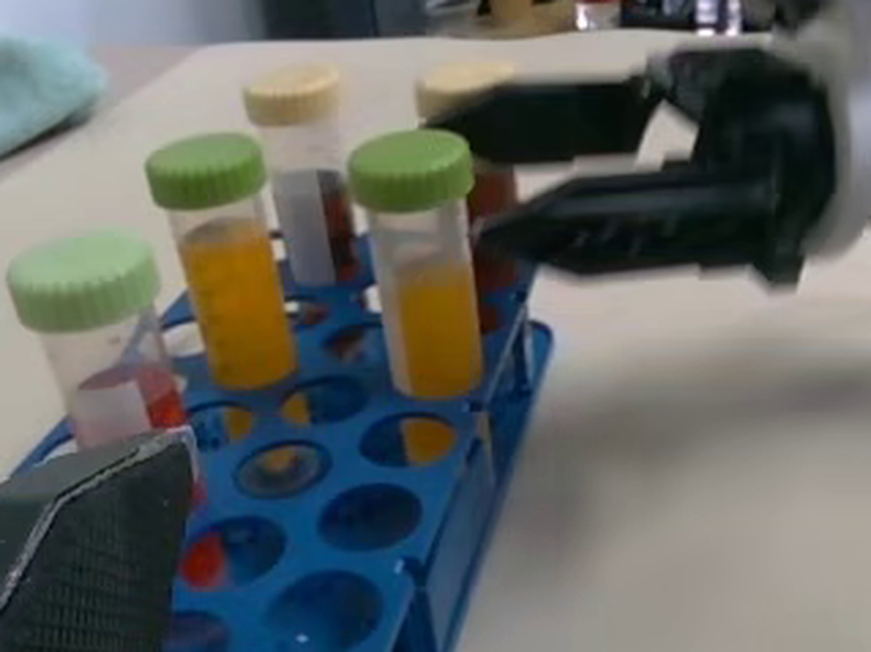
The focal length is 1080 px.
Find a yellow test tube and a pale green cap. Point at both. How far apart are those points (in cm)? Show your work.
Yellow test tube: pixel (410, 178), depth ~ 28.4 cm
Pale green cap: pixel (77, 285), depth ~ 24.4 cm
Offset across the image ~ 8.0 cm
Depth offset = 28.4 - 24.4 = 4.0 cm
Distance = sqrt(offset across the image**2 + depth offset**2) = sqrt(8.0**2 + 4.0**2) = 8.9 cm
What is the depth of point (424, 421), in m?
0.318
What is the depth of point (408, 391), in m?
0.325
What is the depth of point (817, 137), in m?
0.295
